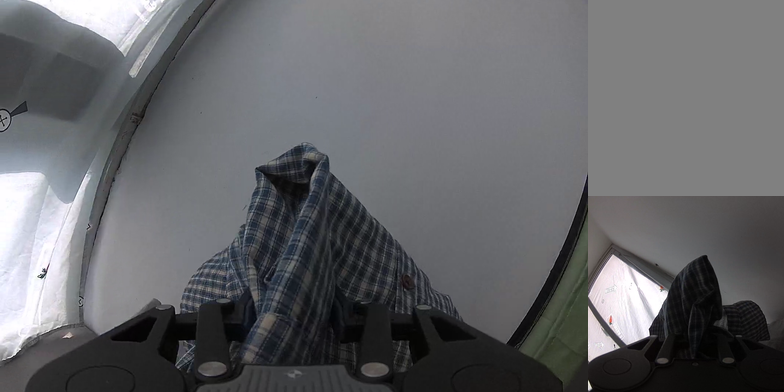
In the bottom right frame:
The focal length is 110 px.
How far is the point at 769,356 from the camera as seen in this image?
1.75 inches

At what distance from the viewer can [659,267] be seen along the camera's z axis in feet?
2.183

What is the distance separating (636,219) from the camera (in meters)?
0.323

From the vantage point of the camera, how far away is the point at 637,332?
0.674 meters

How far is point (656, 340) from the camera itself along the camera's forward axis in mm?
82

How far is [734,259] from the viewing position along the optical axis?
0.237 m

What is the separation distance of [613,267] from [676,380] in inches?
41.07

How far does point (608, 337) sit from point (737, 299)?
91.7 cm

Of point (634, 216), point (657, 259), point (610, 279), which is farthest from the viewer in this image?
point (610, 279)

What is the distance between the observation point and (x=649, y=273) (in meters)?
0.732

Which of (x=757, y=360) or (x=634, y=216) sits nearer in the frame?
(x=757, y=360)

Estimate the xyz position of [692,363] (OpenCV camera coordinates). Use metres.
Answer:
(0.003, 0.037, 0.051)

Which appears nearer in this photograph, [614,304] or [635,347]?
[635,347]

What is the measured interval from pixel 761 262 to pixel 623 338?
0.862m

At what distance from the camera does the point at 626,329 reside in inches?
27.03

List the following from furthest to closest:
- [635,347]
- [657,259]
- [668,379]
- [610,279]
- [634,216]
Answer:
[610,279] → [657,259] → [634,216] → [635,347] → [668,379]

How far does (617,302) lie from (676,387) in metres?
0.872

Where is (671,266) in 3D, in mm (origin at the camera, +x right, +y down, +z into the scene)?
(-71, -134, 526)

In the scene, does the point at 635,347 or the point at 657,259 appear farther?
the point at 657,259

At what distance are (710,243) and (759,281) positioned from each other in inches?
5.96

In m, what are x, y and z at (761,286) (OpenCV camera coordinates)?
(0.195, -0.022, 0.244)

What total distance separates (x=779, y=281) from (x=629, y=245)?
2.548 ft

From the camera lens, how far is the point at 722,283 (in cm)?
37.0
